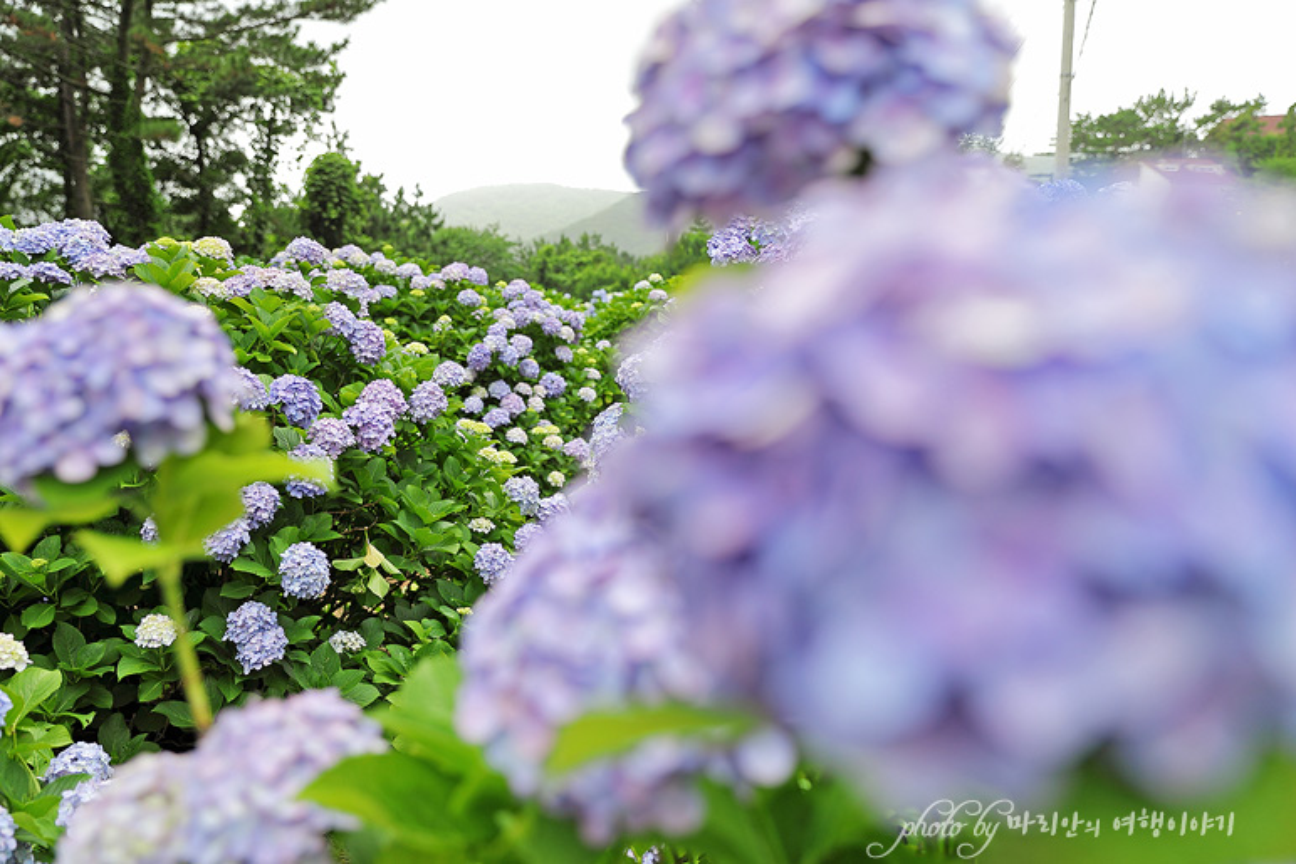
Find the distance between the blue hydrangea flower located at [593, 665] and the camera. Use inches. 21.2
